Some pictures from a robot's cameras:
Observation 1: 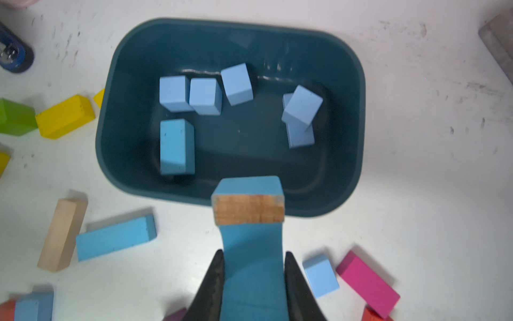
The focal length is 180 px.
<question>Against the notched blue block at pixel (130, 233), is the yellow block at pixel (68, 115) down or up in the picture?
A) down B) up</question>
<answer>B)</answer>
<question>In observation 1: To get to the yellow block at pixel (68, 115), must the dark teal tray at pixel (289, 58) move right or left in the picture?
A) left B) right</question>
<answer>A)</answer>
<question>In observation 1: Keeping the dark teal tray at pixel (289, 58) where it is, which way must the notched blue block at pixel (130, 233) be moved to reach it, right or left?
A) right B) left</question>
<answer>A)</answer>
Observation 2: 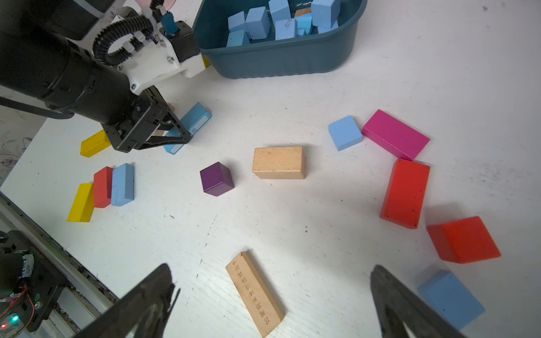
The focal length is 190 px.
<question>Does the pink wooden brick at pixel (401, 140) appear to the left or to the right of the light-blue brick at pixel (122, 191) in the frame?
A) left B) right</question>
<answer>B)</answer>
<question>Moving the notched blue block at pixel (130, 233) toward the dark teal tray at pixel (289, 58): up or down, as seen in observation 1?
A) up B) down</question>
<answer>A)</answer>
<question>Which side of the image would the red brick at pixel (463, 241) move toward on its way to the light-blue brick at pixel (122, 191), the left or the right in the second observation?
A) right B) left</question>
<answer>B)</answer>
